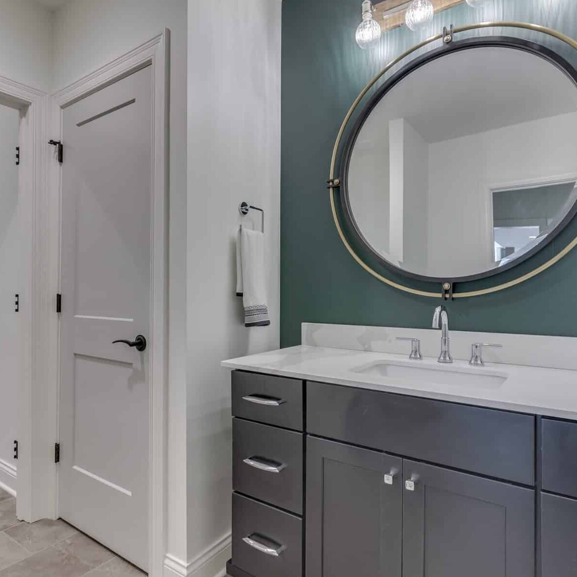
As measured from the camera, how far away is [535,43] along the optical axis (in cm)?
146

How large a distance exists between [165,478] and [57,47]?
212 cm

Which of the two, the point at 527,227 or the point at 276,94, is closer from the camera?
the point at 527,227

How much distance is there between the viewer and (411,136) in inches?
68.0

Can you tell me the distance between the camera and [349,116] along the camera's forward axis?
1852 millimetres

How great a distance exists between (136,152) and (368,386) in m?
1.31

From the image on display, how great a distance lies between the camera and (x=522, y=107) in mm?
1491

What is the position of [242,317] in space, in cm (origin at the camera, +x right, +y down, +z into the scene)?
(-20, 12, 180)

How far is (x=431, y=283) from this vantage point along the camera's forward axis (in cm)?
164

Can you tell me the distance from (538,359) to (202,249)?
1.25 metres

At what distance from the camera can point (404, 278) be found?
5.59 feet

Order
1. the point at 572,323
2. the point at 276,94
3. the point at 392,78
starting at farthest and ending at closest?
the point at 276,94, the point at 392,78, the point at 572,323

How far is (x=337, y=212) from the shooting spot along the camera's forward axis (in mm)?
1891

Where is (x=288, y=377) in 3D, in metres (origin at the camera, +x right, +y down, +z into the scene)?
(0.00, 0.29, 1.35)

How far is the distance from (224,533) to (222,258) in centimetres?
113

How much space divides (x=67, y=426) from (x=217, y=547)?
952mm

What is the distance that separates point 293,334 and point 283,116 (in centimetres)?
109

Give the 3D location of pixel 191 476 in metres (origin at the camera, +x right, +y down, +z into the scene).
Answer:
(-0.36, 0.70, 1.53)

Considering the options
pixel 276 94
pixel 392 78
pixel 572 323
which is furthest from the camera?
pixel 276 94

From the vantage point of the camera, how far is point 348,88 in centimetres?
188

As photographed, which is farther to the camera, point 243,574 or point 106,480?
point 106,480

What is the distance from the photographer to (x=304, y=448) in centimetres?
132
